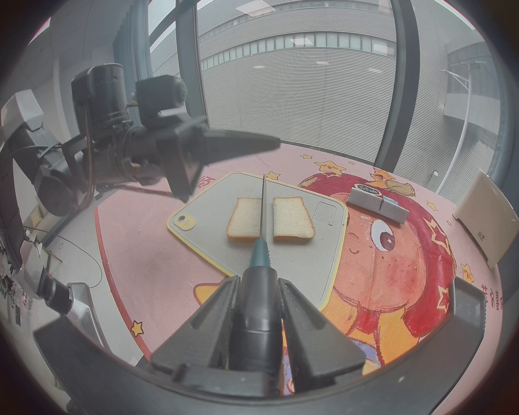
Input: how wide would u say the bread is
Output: I'd estimate 5.5 centimetres.
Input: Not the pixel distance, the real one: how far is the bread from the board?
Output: Around 7.0 centimetres.
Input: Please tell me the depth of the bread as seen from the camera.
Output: That's 20.0 centimetres.
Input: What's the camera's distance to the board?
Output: Close to 15.6 centimetres.
